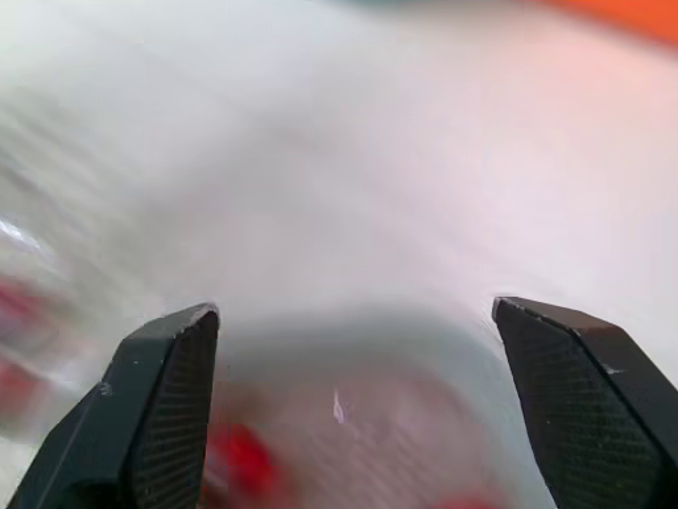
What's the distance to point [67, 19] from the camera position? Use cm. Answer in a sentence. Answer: Looking through the camera, point [67, 19] is about 39.5 centimeters away.
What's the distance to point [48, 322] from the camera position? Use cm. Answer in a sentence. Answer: Looking through the camera, point [48, 322] is about 25.5 centimeters away.
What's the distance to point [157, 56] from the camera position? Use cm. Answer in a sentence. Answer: Looking through the camera, point [157, 56] is about 37.4 centimeters away.
